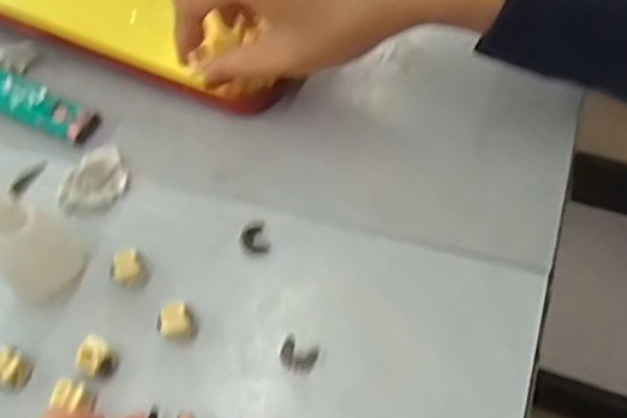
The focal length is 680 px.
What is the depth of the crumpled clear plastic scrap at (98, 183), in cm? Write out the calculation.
Opposite edges: (60, 186), (129, 186)
True size ≈ 3.6 cm
Apparent size = 129 - 60 = 69 px
Distance from the camera = focal length * true size / apparent size = 680 * 3.6 / 69 = 35.5 cm
